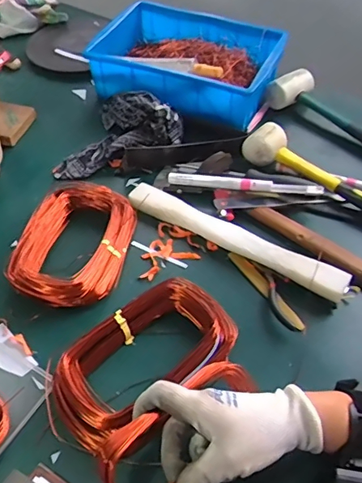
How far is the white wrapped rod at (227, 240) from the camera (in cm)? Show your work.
Edges: (133, 189), (347, 291)
True size ≈ 29.7 cm
Size in the image = √((347 − 133)² + (291 − 189)²) = 237 px
Focal length ≈ 480 px
Depth = focal length × true size / size in the image = 480 × 29.7 / 237 = 60.2 cm
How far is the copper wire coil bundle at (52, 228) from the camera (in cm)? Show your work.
Edges: (98, 184), (50, 305)
True size ≈ 15.9 cm
Size in the image = √((98 − 50)² + (305 − 184)²) = 130 px
Depth = focal length × true size / size in the image = 480 × 15.9 / 130 = 58.7 cm
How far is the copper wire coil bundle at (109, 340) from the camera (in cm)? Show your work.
Edges: (58, 414), (217, 301)
True size ≈ 20.1 cm
Size in the image = √((217 − 58)² + (414 − 301)²) = 195 px
Depth = focal length × true size / size in the image = 480 × 20.1 / 195 = 49.5 cm
